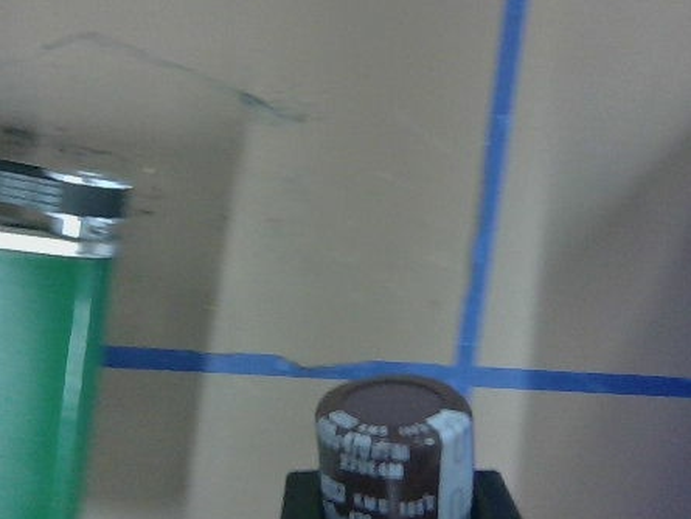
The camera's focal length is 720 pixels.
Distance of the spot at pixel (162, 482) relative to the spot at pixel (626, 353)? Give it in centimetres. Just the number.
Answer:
21.3
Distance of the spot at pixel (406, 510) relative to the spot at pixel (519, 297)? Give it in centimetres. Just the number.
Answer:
20.7
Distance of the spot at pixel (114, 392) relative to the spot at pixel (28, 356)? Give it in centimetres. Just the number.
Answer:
7.1
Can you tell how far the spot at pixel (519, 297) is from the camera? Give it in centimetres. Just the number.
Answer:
31.4
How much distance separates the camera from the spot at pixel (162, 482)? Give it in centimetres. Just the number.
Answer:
31.2
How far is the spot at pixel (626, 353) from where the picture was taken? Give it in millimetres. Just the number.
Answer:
324
